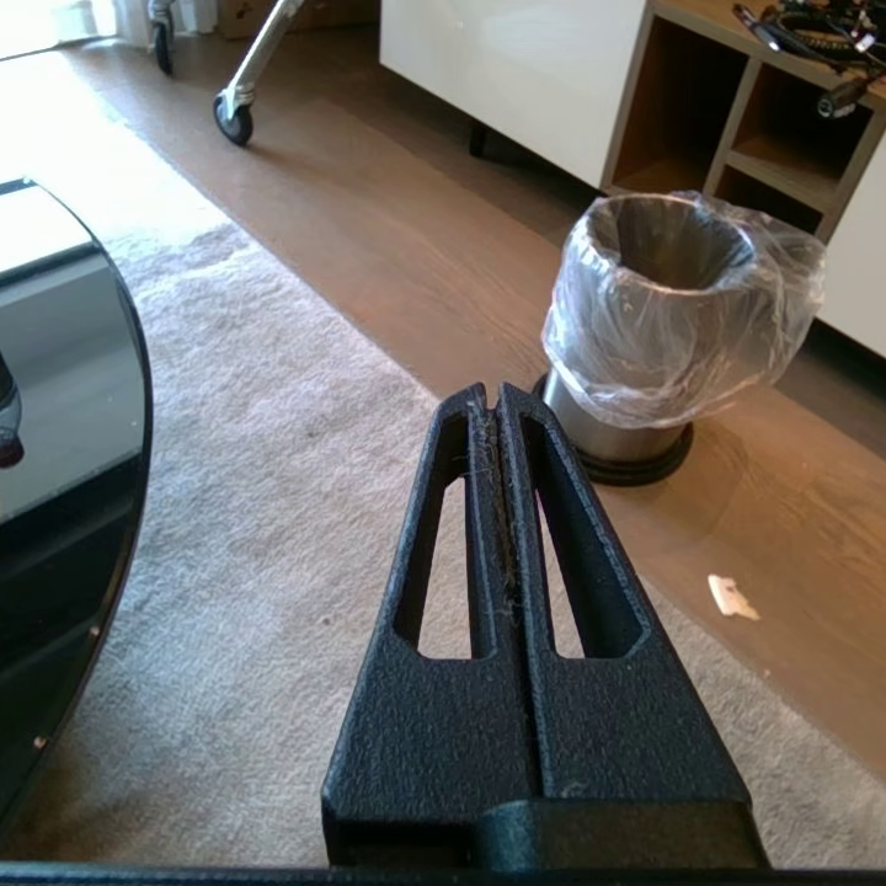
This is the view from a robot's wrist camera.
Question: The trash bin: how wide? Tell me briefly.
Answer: Close to 26.5 centimetres.

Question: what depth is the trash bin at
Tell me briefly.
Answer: Around 84.2 centimetres.

